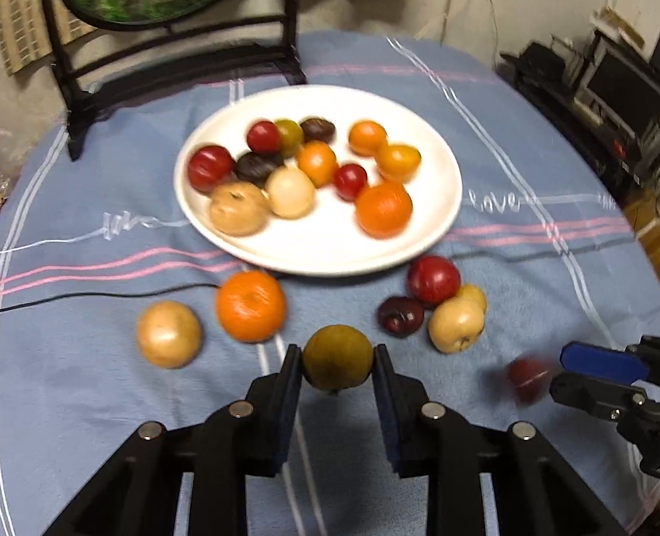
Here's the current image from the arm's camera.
[request] What is the distance between the camera and point x=586, y=242 (centimeters)?
[reply] 26.5 cm
[request] distance from camera to point x=484, y=358 (centimeters)?
[reply] 19.9 cm
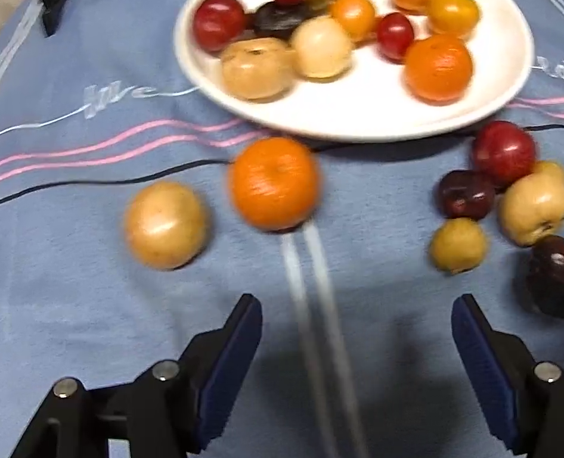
[request] What is the distance between the camera and point x=521, y=397 (centimeters)?
[reply] 6.3 cm
[request] distance from camera to point x=550, y=84 (centimeters)?
[reply] 20.7 cm
